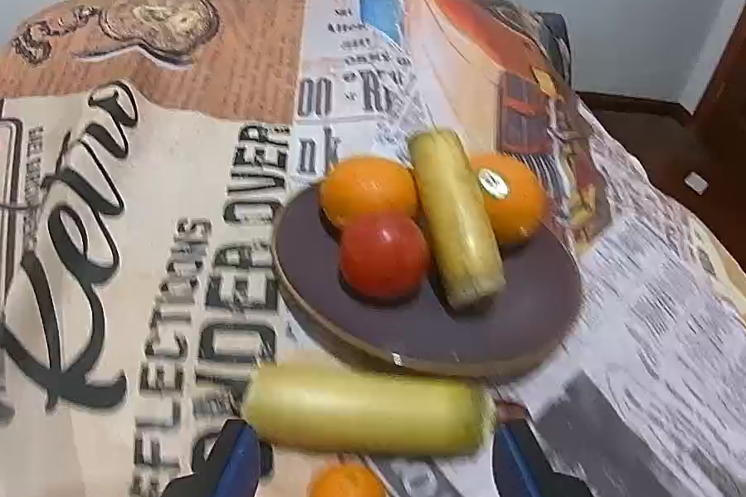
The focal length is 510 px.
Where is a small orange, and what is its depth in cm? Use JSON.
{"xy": [366, 182], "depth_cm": 30.0}
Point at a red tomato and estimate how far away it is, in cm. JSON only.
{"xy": [384, 250], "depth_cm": 26.5}
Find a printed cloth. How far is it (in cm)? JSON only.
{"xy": [34, 328], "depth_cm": 23.2}
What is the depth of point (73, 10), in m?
0.393
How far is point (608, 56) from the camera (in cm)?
161.1
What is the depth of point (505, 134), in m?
0.428
